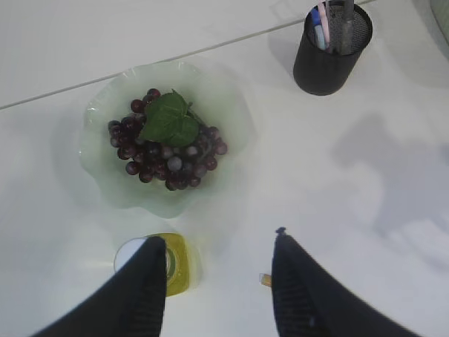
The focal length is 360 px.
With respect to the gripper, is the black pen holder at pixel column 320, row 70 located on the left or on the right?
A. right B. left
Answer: A. right
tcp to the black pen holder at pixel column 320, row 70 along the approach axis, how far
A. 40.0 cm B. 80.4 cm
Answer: A. 40.0 cm
